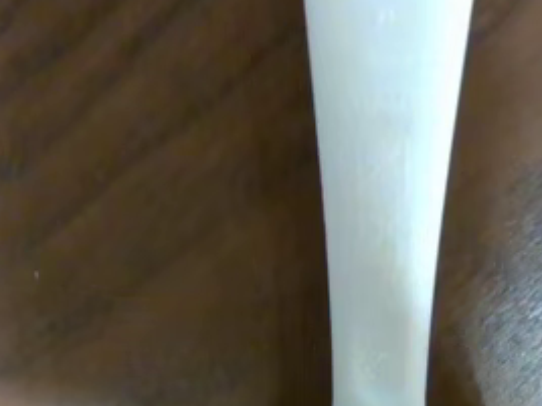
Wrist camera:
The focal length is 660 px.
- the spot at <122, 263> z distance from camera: 0.090 m
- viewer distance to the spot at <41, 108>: 0.087 m
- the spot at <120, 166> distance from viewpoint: 0.087 m
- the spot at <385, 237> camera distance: 0.080 m
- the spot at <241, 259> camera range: 0.087 m
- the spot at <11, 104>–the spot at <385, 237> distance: 0.049 m
